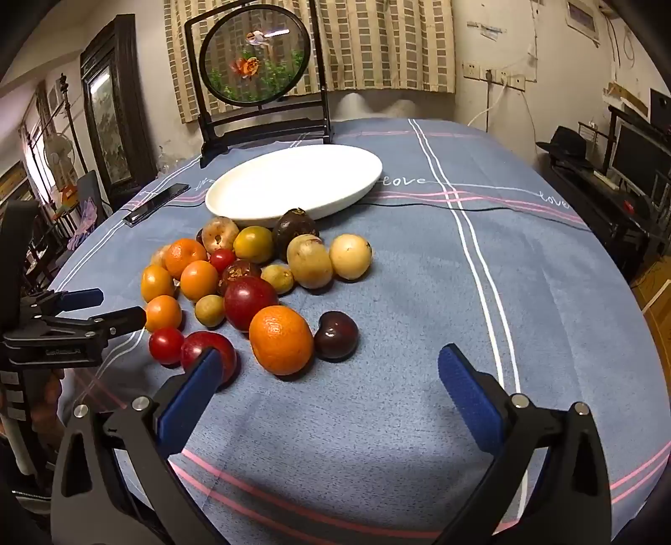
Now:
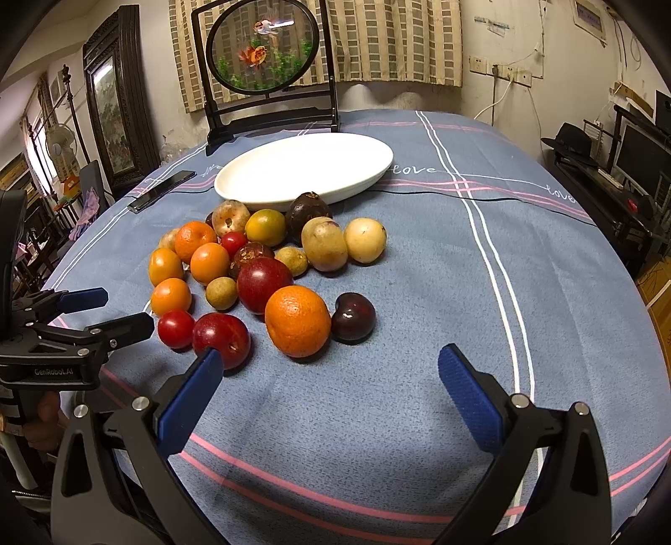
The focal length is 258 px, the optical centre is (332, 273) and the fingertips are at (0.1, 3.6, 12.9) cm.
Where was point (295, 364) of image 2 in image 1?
[279, 381]
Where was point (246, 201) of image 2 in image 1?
[235, 217]
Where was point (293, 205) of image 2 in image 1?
[280, 222]
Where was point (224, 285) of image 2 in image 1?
[212, 303]
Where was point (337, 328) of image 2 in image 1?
[320, 346]
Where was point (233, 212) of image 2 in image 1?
[222, 229]
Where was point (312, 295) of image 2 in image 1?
[292, 315]
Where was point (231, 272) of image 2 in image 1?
[219, 289]
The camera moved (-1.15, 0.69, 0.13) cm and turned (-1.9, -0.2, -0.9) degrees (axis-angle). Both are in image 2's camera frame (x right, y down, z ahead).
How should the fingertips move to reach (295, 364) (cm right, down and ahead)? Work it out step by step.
In image 1: (279, 381)
Lens distortion: too large to triangulate
Depth ≈ 15.7 cm
Right of the camera ≈ -2.3 cm
Down from the camera ≈ 5.8 cm
Offset = (right, down, depth) - fingertips = (-2.3, 5.8, 15.7) - (0.1, 3.6, 12.9) = (-2.4, 2.2, 2.8) cm
Would closing now pinch that exact spot? no
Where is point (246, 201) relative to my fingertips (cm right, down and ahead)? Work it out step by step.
In image 1: (235, 217)
Lens distortion: too large to triangulate
Depth ≈ 26.0 cm
Right of the camera ≈ -9.2 cm
Down from the camera ≈ -7.8 cm
Offset = (right, down, depth) - fingertips = (-9.2, -7.8, 26.0) - (0.1, 3.6, 12.9) = (-9.3, -11.4, 13.1) cm
Would closing now pinch that exact spot? no
